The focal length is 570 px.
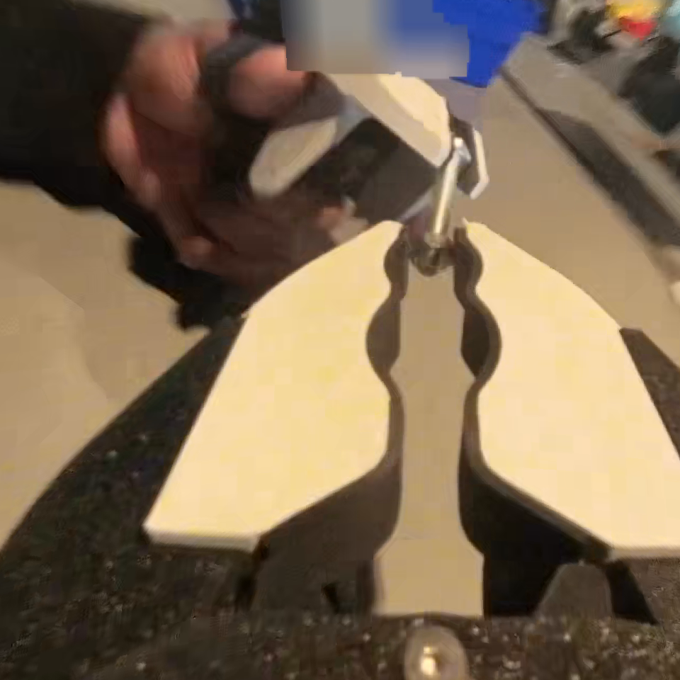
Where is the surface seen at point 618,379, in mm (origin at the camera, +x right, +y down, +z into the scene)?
(40, 5, 78)

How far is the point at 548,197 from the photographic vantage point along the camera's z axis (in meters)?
0.462

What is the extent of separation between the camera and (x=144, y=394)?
0.086 meters

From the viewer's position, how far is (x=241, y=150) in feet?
0.722

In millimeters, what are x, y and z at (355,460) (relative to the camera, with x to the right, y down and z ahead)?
(3, 14, 74)

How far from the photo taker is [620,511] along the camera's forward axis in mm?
64

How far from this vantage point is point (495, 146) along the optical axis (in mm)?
497

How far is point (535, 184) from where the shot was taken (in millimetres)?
475

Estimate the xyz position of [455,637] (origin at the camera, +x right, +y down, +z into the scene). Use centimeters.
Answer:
(1.1, 2.6, 5.3)

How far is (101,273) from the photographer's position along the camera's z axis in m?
0.255

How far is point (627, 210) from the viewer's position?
50.7cm

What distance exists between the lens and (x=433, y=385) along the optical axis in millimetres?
272
